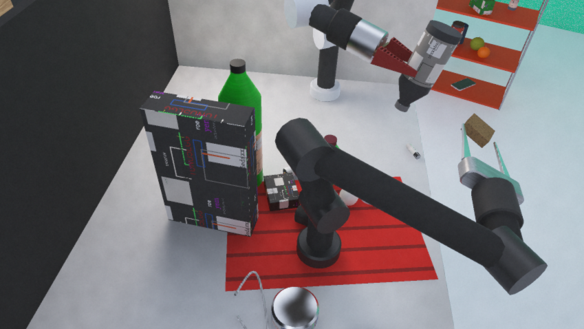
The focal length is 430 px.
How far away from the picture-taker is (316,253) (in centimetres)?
83.9

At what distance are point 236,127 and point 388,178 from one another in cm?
25.8

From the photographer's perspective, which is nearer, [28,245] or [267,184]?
[28,245]

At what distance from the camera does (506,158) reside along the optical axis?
218.3 centimetres

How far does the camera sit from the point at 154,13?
1169 millimetres

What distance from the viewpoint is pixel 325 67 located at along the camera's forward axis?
1.22 meters

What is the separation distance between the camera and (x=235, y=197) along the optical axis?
83.1 cm

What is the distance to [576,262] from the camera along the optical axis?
1.73 meters

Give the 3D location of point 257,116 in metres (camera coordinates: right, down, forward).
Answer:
(-0.070, -0.098, 0.880)

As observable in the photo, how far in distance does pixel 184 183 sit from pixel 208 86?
558mm

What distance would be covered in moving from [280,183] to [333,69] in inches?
16.78

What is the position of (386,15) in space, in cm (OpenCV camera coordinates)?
(26.9, -42.2, 121.7)

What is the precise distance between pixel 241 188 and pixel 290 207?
0.19m

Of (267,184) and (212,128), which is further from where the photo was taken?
(267,184)

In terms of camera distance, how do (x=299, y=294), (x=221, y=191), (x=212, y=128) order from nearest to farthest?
1. (x=212, y=128)
2. (x=299, y=294)
3. (x=221, y=191)

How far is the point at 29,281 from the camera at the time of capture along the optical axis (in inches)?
29.36

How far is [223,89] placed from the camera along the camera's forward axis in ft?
2.80
